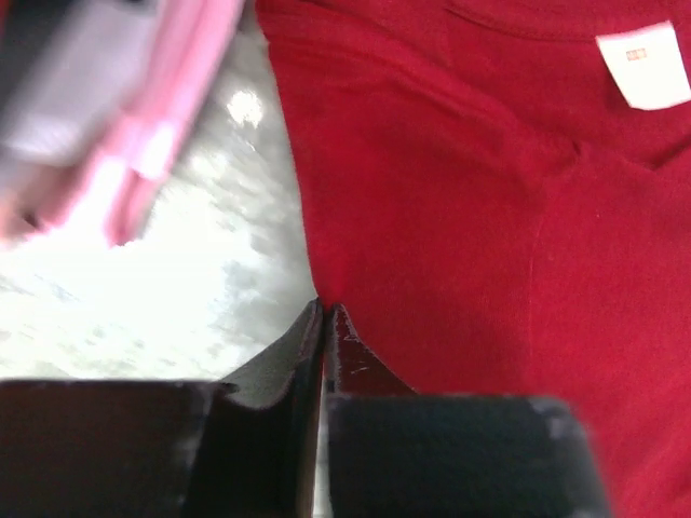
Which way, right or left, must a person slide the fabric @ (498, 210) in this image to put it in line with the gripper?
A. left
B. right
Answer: A
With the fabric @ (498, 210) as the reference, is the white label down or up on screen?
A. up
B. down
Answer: A
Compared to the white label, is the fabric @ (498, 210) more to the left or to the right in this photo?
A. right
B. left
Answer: B
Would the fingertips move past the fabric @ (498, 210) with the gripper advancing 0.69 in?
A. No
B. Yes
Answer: A
